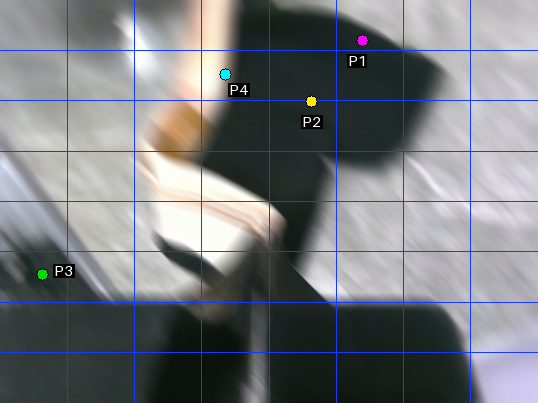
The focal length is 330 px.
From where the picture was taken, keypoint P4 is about 262 millimetres away.
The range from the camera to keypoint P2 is 270 millimetres.
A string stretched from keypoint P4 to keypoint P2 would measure 72 millimetres.
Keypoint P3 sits 312 millimetres from the camera.
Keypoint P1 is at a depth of 261 millimetres.
